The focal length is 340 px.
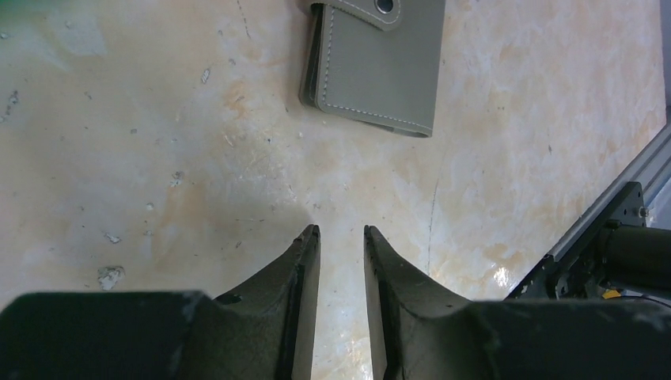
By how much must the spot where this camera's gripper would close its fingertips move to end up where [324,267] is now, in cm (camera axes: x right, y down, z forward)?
(-0.8, 2.1, 2.7)

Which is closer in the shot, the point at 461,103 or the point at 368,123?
the point at 368,123

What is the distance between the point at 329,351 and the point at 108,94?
155mm

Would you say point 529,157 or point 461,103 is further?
point 529,157

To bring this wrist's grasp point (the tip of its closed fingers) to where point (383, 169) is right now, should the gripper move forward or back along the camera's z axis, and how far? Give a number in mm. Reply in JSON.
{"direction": "forward", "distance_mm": 43}

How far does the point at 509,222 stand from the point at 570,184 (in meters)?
0.10

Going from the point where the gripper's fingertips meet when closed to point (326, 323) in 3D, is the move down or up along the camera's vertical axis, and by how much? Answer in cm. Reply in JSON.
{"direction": "down", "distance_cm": 5.1}

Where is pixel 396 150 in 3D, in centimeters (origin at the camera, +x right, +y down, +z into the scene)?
(3.2, -2.3, 19.7)

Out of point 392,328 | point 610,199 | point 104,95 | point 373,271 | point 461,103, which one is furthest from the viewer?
point 610,199

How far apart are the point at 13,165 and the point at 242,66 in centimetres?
8.6

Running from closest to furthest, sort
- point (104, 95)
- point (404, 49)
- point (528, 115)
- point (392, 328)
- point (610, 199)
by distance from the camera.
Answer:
point (392, 328) → point (104, 95) → point (404, 49) → point (528, 115) → point (610, 199)

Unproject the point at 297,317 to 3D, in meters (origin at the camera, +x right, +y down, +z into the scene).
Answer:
(-0.009, 0.027, 0.072)

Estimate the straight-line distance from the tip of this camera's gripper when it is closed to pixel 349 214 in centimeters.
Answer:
3.3

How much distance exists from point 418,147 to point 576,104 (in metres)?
0.20

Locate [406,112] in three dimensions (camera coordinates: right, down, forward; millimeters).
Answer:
(34, -40, 178)

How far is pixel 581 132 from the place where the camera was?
0.32 m

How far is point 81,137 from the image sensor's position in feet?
0.39

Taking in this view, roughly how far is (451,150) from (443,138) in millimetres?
11

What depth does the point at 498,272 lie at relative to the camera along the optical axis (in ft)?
0.86

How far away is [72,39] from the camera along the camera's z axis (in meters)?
0.12

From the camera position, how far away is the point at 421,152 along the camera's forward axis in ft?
0.68

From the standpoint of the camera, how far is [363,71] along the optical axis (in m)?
0.16

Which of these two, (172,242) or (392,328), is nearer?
(392,328)

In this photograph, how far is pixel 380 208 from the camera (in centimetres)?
19.3

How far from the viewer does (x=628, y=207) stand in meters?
0.36

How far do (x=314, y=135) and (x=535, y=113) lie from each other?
7.99 inches

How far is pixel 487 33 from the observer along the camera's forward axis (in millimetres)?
232
